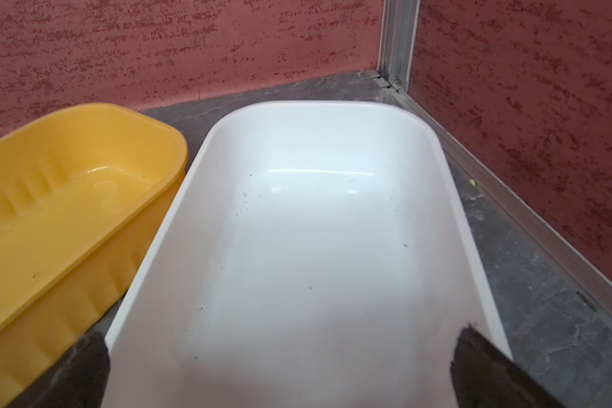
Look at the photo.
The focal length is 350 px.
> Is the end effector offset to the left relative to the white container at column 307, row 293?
yes
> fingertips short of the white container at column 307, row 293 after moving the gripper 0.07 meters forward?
yes
